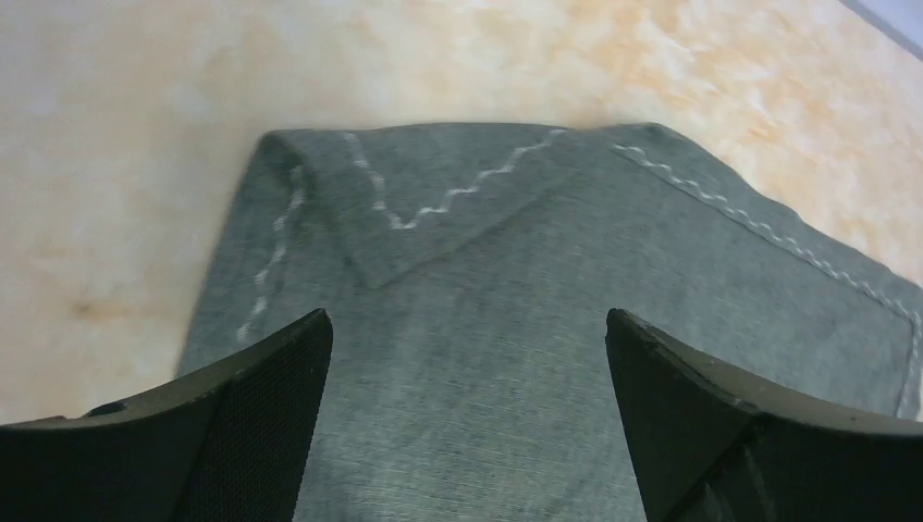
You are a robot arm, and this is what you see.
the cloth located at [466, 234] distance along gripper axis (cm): 7
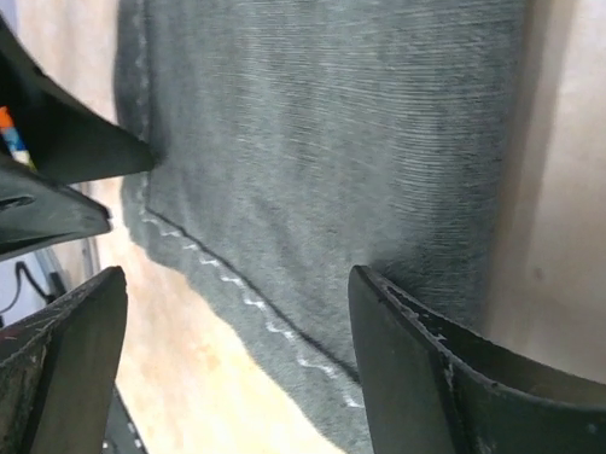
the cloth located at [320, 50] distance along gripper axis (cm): 6
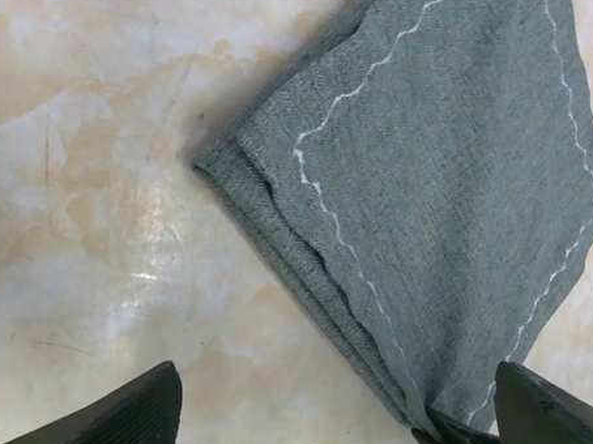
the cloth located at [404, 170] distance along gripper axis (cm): 14
